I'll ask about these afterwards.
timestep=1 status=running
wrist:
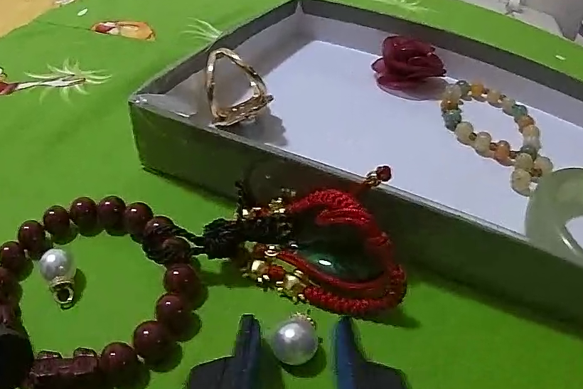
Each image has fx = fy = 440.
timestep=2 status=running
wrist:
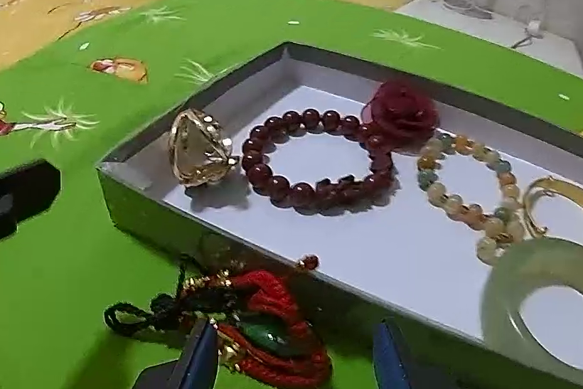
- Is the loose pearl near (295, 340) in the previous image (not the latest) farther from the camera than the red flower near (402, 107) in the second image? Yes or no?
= No.
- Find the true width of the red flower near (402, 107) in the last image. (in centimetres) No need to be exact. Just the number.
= 4
